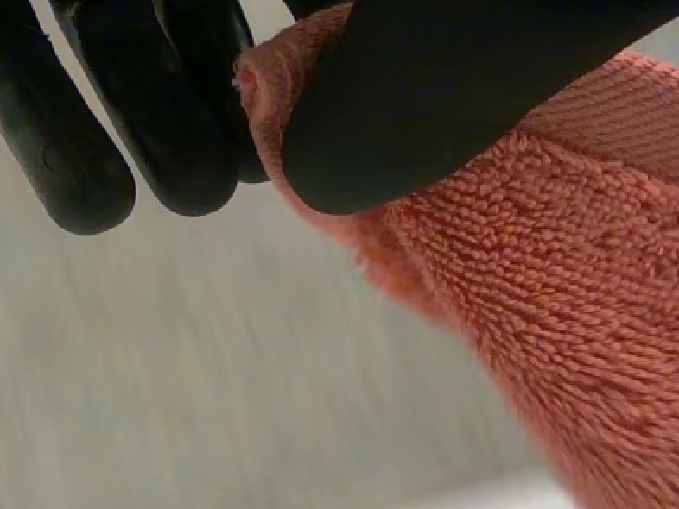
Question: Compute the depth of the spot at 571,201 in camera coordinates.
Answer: roughly 130 mm

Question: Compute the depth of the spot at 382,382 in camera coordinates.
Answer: roughly 687 mm

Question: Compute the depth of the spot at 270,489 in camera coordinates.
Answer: roughly 681 mm

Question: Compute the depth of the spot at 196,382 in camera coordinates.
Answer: roughly 655 mm

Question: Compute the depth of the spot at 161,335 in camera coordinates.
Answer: roughly 644 mm

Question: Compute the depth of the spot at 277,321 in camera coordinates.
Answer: roughly 661 mm

